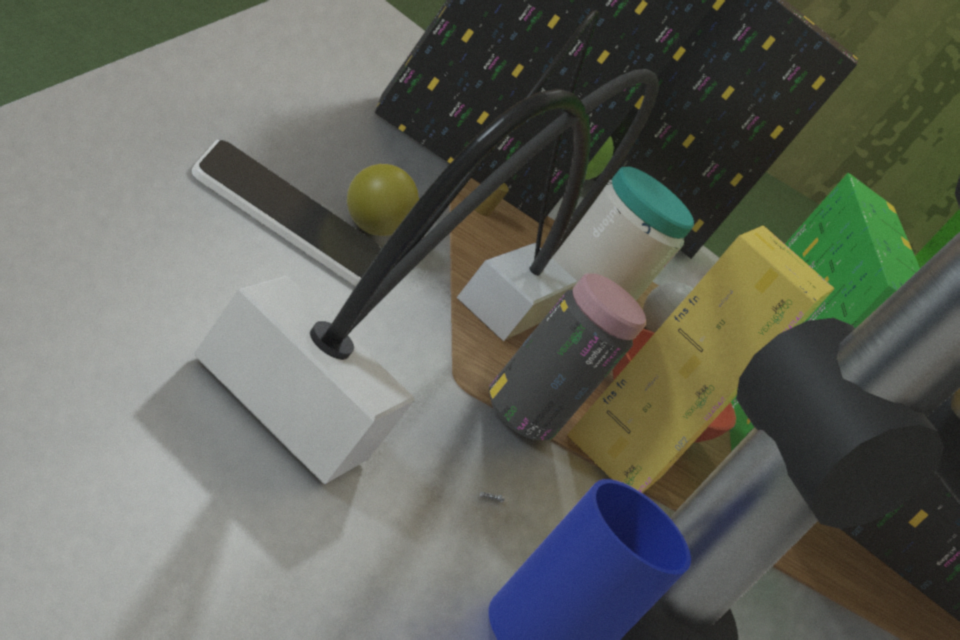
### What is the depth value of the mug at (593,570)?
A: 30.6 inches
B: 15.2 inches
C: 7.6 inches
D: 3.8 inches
A: 30.6 inches

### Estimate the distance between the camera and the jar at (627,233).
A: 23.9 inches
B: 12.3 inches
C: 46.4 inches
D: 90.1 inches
C: 46.4 inches

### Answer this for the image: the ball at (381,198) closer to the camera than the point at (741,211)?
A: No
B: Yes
B: Yes

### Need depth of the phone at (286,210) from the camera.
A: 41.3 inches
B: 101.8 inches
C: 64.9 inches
A: 41.3 inches

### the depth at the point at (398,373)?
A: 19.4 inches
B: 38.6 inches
B: 38.6 inches

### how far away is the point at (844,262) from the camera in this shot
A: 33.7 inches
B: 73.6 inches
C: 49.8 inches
C: 49.8 inches

